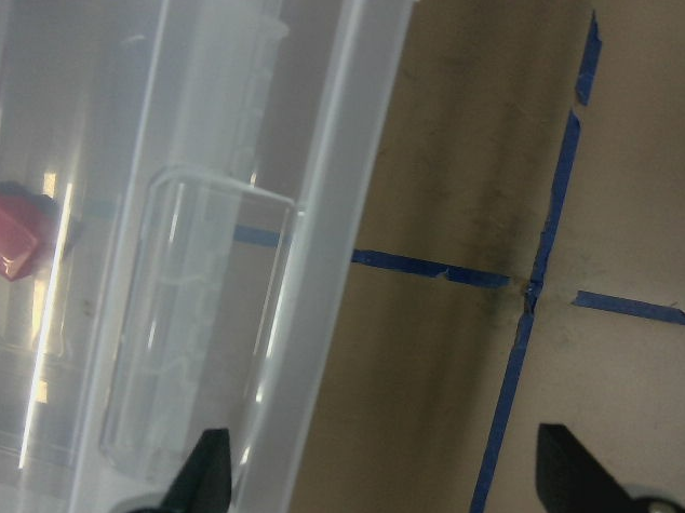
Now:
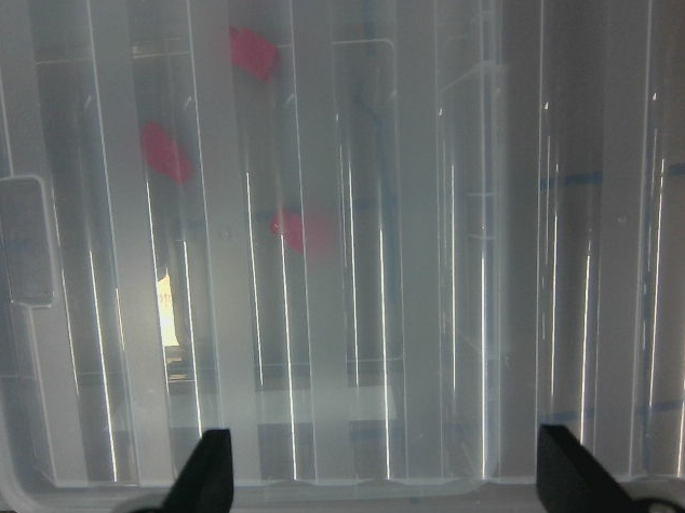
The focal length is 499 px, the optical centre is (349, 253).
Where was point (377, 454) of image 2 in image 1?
out of view
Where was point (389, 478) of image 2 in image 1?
out of view
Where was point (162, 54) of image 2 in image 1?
out of view
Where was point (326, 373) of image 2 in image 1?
out of view
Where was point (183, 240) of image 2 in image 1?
out of view
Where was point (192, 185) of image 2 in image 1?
out of view
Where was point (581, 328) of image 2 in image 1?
out of view
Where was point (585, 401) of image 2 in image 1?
out of view
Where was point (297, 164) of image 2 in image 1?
out of view
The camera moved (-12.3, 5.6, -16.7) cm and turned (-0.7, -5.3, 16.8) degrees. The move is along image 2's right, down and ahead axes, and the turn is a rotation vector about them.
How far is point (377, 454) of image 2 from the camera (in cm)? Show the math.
In image 1: out of view, so can't triangulate
Depth ~ 34.2 cm
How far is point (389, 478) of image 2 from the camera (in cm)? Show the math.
In image 1: out of view, so can't triangulate
Depth ~ 34.3 cm
